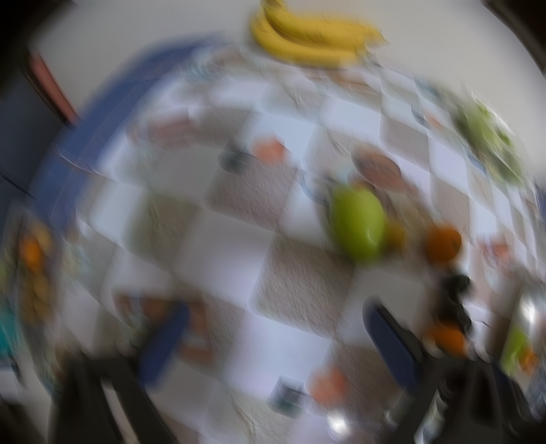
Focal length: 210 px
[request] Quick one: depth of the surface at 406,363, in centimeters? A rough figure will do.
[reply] 6 centimetres.
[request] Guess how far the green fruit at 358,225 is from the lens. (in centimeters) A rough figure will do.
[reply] 12 centimetres.
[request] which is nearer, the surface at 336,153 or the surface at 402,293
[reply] The surface at 402,293.
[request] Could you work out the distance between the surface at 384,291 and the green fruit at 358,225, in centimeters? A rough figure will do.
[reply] 6 centimetres.
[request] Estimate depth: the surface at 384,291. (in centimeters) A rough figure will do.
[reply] 14 centimetres.
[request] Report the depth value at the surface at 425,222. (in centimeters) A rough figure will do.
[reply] 16 centimetres.
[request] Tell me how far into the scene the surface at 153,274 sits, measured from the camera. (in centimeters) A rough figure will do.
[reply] 15 centimetres.
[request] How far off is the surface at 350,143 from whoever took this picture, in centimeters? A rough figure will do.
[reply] 18 centimetres.
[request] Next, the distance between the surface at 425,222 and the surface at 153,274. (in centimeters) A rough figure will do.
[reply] 24 centimetres.
